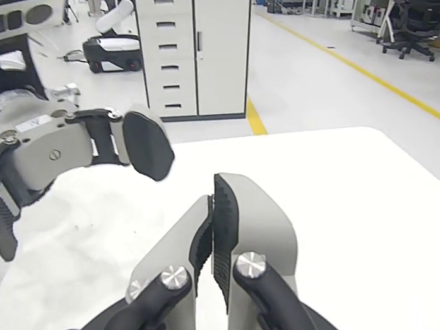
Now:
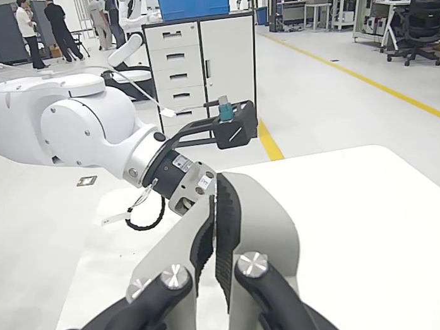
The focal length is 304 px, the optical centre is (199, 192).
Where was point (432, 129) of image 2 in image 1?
[420, 124]
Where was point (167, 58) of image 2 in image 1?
[157, 26]
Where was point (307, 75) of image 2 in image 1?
[301, 60]
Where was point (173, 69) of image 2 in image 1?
[163, 38]
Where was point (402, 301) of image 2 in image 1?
[385, 293]
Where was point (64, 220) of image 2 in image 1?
hidden
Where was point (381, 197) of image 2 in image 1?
[369, 177]
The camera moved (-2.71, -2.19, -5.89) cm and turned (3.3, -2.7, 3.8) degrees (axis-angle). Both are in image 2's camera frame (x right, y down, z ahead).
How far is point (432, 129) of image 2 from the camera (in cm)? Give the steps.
In image 1: (420, 124)
Lens distortion: too large to triangulate
Depth by eye ~ 229.1 cm
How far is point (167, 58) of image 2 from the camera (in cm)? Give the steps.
In image 1: (157, 26)
Lens distortion: small
Without the rotation = (157, 26) rotated by (-3.3, 2.7, -3.8) degrees = (163, 52)
Shift in y = 52 - 58 = -6 px, too small to triangulate
Depth by eye ~ 210.3 cm
